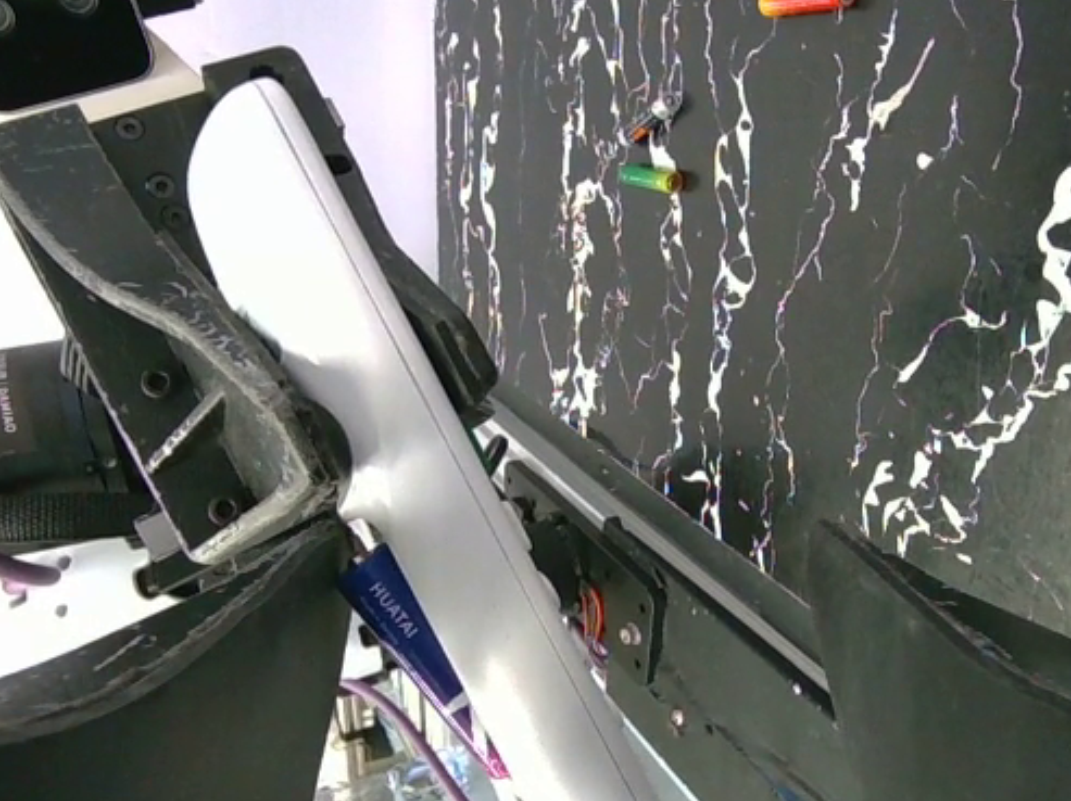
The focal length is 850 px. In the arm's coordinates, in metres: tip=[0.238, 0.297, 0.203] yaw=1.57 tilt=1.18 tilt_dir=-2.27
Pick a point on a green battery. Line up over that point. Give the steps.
Green battery: at (652, 179)
Going straight down, the gripper lands at: (584, 543)
Offset right in the image ≈ -0.248 m (measured parallel to the ground, though from here the point appears right of the landing spot)
Offset up in the image ≈ 0.077 m
Image right, in the arm's axes = (cos(yaw), sin(yaw)) = (cos(1.57), sin(1.57)) = (0.001, 1.000)
Image up, in the arm's axes = (-sin(yaw), cos(yaw)) = (-1.000, 0.001)
Move = offset right × image right + offset up × image up = -0.248 × (0.001, 1.000) + 0.077 × (-1.000, 0.001) = (-0.077, -0.248) m
Target = tip + move = (0.238, 0.297) + (-0.077, -0.248) = (0.161, 0.049) m
Length of the move = √((-0.077)² + (-0.248)²) = 0.260 m
Lined up before moving (within 0.02 m)? 0.260 ≥ 0.02, so no
